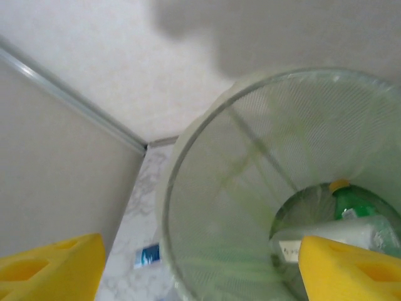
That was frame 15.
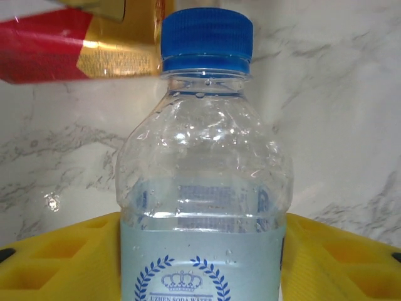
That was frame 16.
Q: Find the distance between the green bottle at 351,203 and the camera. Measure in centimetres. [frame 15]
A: Looks like 39.2 cm.
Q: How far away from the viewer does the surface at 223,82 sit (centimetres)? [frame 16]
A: 8.6 cm or so.
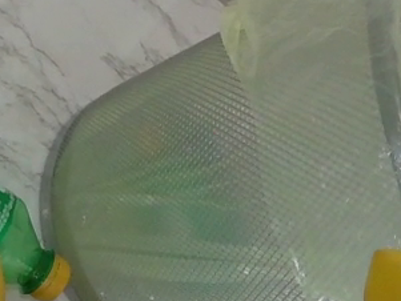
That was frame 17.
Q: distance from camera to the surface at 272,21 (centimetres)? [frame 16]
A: About 17.4 cm from the camera.
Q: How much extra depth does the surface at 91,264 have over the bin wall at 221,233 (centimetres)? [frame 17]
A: The surface at 91,264 is 8.5 cm farther back.
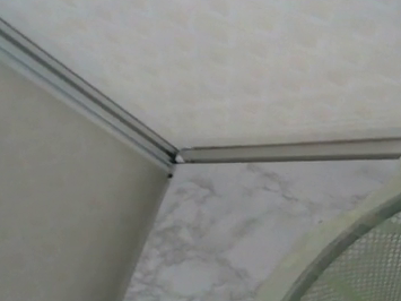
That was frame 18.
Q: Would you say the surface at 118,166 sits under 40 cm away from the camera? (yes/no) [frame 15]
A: no
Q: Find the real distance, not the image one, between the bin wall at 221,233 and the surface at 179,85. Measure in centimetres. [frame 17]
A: Roughly 9.4 cm.
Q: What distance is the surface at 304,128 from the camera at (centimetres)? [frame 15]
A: The surface at 304,128 sits about 34.0 cm away.
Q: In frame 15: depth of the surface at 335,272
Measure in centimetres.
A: Estimated at 7.0 cm.
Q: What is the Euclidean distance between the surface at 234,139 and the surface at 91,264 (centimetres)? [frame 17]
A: approx 15.4 cm
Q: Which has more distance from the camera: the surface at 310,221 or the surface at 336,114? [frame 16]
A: I think the surface at 336,114.
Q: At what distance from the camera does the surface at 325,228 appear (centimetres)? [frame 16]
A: About 7.8 cm.
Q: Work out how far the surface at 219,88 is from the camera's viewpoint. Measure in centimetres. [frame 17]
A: The surface at 219,88 sits about 27.6 cm away.
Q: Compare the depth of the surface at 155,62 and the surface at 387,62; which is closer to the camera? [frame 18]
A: That would be the surface at 387,62.
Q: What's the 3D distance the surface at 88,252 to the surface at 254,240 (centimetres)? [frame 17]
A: approx 14.1 cm
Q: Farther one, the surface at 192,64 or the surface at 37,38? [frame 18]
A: I'd go with the surface at 37,38.
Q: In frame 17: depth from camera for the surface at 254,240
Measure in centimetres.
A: Looks like 25.2 cm.
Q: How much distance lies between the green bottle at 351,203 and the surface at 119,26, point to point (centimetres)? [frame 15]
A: Around 55.1 cm, point to point.
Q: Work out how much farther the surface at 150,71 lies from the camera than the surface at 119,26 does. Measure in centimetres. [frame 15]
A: Approximately 10.0 cm.
